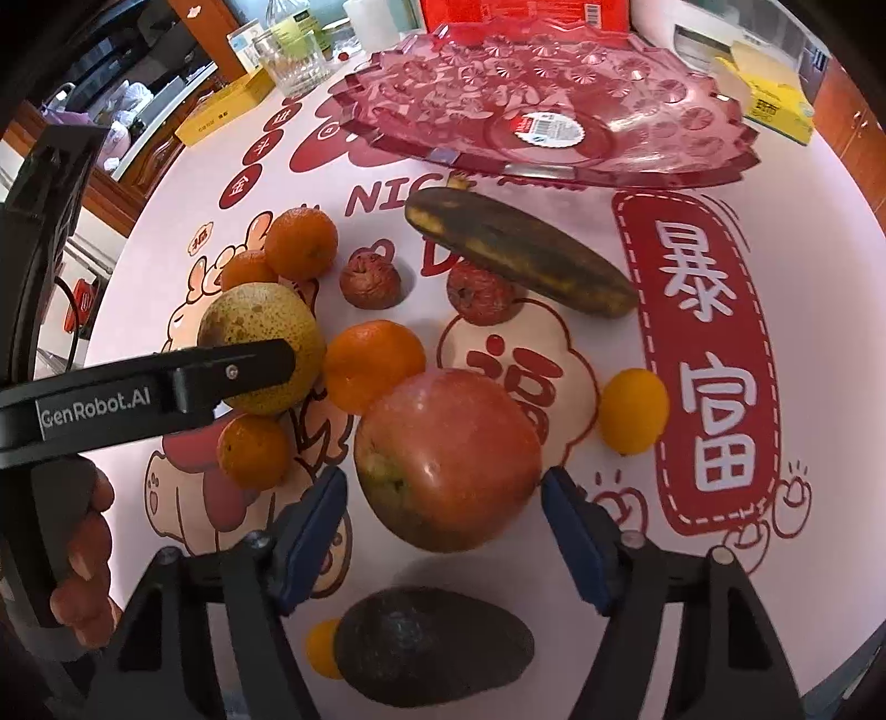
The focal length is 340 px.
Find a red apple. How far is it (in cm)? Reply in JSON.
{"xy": [448, 456], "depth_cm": 9.8}
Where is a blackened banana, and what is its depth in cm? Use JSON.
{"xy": [514, 249], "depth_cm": 12.1}
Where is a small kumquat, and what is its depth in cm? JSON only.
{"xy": [634, 410], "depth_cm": 11.8}
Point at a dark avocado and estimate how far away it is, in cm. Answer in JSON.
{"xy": [432, 645], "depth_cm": 9.1}
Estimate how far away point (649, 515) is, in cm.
12.7
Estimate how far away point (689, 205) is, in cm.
16.1
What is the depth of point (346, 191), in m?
0.213
